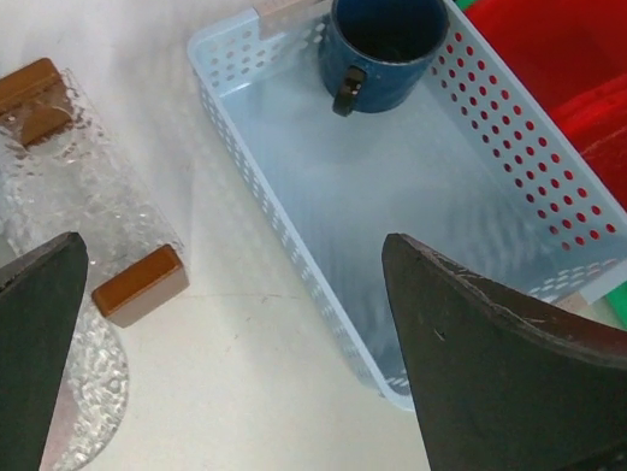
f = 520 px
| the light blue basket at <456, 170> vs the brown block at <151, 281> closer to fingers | the brown block |
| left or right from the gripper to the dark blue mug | right |
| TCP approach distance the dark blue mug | 31.2 cm |
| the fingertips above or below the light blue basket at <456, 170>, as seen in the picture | below |
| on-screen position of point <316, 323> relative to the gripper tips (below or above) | below |
